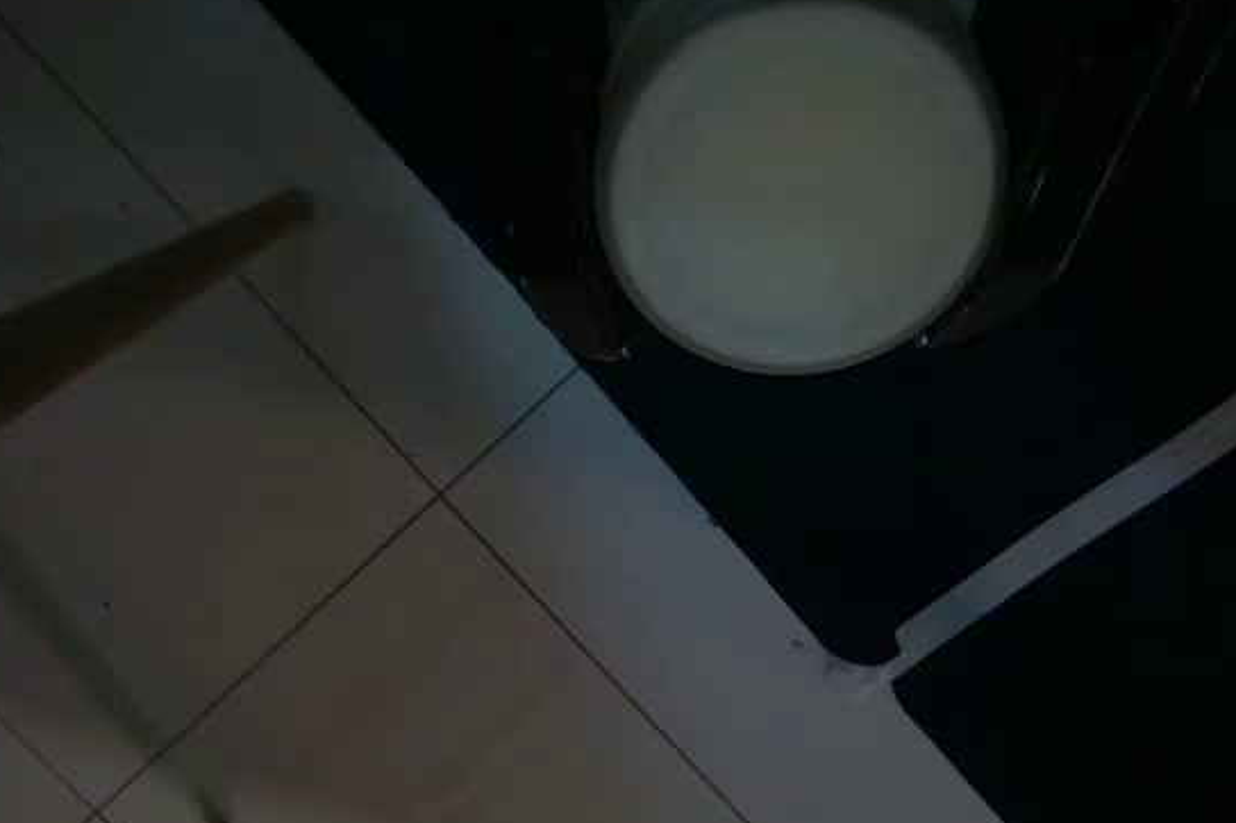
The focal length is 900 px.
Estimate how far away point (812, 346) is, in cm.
8.3
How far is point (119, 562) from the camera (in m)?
0.943
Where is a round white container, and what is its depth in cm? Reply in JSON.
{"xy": [798, 180], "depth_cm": 7.4}
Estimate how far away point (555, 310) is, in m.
0.084
